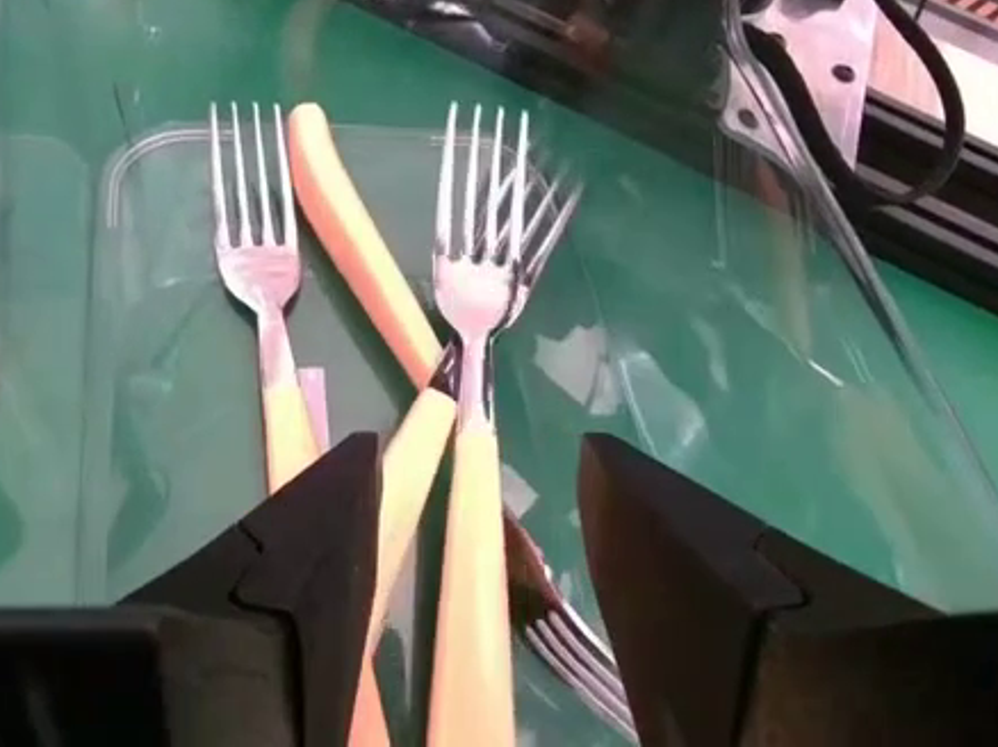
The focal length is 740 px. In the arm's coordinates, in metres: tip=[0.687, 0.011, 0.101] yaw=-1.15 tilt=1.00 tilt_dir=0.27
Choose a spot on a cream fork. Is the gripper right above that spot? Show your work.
Cream fork: pixel (258, 265)
Spot straight below the gripper: (381, 604)
Offset right in the image: about -0.038 m
Offset up in the image: about 0.094 m
Image right, in the arm's axes = (cos(yaw), sin(yaw)) = (cos(-1.15), sin(-1.15)) = (0.408, -0.913)
Image up, in the arm's axes = (-sin(yaw), cos(yaw)) = (0.913, 0.408)
Move = offset right * image right + offset up * image up = -0.038 * (0.408, -0.913) + 0.094 * (0.913, 0.408) = (0.070, 0.073) m
Target = tip + move = (0.687, 0.011) + (0.070, 0.073) = (0.757, 0.084) m
Length of the move = sqrt(0.070^2 + 0.073^2) = 0.101 m
Lined up (within 0.02 m)? 0.101 >= 0.02, so no
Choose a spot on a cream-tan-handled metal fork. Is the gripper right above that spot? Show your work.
Cream-tan-handled metal fork: pixel (472, 698)
Spot straight below the gripper: (381, 604)
Offset right in the image: about 0.014 m
Offset up in the image: about -0.023 m
Image right, in the arm's axes = (cos(yaw), sin(yaw)) = (cos(-1.15), sin(-1.15)) = (0.408, -0.913)
Image up, in the arm's axes = (-sin(yaw), cos(yaw)) = (0.913, 0.408)
Move = offset right * image right + offset up * image up = 0.014 * (0.408, -0.913) + (-0.023) * (0.913, 0.408) = (-0.015, -0.022) m
Target = tip + move = (0.687, 0.011) + (-0.015, -0.022) = (0.672, -0.011) m
Length of the move = sqrt((-0.015)^2 + (-0.022)^2) = 0.027 m
Lined up (within 0.02 m)? 0.027 >= 0.02, so no
